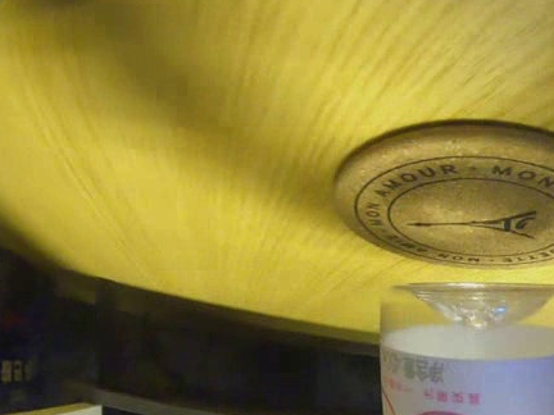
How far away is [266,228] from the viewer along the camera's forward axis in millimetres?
176

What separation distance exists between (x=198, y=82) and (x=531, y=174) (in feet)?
0.276

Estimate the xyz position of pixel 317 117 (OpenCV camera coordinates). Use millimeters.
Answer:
(8, -25, 99)

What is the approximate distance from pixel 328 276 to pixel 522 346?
154 mm

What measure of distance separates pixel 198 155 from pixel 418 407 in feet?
0.345

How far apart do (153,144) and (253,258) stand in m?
0.109

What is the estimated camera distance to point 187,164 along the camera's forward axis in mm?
139

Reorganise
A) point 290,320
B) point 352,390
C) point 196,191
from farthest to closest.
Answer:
point 352,390
point 290,320
point 196,191

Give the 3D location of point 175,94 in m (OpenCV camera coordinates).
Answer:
(-0.030, -0.034, 0.105)

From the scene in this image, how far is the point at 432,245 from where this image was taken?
13.1 centimetres

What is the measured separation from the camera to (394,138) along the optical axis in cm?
9.2

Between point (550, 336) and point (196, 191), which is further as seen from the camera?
point (196, 191)

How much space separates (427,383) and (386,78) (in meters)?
0.078

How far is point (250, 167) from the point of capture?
5.17 inches

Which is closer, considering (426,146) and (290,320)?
(426,146)

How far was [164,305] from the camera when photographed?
1.475 feet

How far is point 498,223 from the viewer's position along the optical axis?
0.339 feet

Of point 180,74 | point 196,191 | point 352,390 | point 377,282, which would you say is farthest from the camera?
point 352,390

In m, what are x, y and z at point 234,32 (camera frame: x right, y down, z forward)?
(-0.014, -0.040, 0.080)

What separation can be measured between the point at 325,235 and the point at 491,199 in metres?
0.083

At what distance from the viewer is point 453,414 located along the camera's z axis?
0.249 feet

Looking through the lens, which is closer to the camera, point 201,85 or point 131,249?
point 201,85

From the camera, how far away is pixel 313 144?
11.0 centimetres
